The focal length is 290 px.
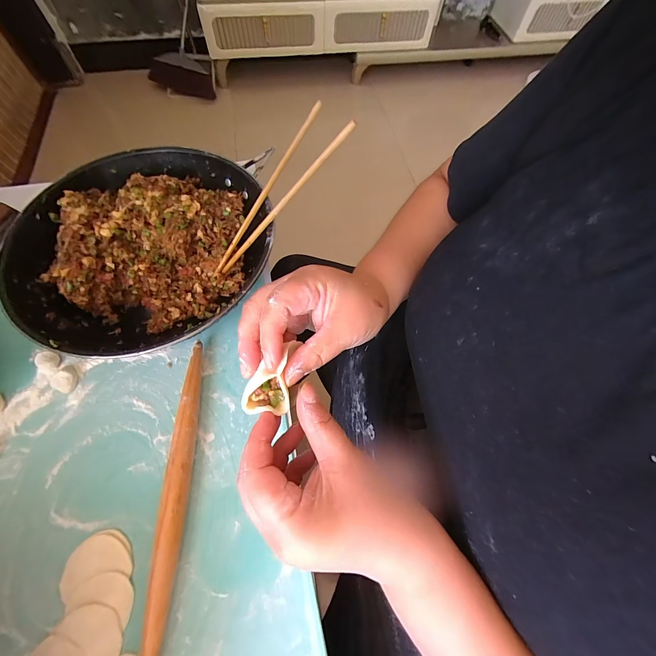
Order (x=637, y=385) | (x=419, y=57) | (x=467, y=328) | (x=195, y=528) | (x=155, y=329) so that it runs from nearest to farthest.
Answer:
1. (x=637, y=385)
2. (x=467, y=328)
3. (x=195, y=528)
4. (x=155, y=329)
5. (x=419, y=57)

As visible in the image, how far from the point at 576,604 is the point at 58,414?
486mm

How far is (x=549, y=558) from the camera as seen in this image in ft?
0.425

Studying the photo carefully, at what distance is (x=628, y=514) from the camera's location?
0.378 ft

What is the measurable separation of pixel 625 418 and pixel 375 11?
6.629ft

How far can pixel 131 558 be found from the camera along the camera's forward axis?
294 millimetres

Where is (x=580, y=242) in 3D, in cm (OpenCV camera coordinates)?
(12.9, -4.3, 14.7)

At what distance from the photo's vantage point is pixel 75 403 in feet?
1.170

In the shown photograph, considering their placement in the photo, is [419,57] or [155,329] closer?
[155,329]

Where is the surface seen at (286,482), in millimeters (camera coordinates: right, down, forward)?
(-22, 82, 153)

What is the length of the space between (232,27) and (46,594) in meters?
2.079

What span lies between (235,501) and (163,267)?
0.316 m

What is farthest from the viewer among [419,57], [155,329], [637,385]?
[419,57]

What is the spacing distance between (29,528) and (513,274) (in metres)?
0.504

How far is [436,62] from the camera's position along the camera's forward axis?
166.3 centimetres

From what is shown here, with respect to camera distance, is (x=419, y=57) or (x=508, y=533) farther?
(x=419, y=57)

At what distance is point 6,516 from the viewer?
30.8cm

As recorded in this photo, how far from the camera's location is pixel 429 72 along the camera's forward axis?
1677 millimetres

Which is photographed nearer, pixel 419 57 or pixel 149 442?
pixel 149 442

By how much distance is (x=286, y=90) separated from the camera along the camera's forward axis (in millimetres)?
1681

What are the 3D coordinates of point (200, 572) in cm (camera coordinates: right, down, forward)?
(-12.9, 24.7, 29.2)

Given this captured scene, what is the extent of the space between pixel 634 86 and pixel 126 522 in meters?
0.517

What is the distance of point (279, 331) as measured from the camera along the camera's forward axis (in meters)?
0.179
